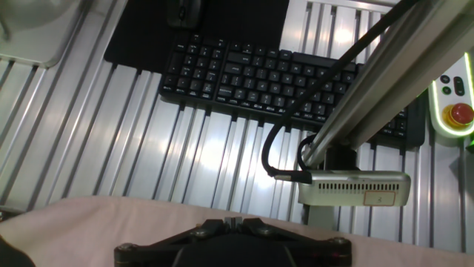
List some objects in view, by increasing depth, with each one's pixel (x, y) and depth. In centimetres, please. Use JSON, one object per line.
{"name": "pink cloth", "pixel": [77, 232], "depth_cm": 42.9}
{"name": "black keyboard", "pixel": [241, 77], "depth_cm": 48.6}
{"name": "black mouse pad", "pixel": [142, 38], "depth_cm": 53.3}

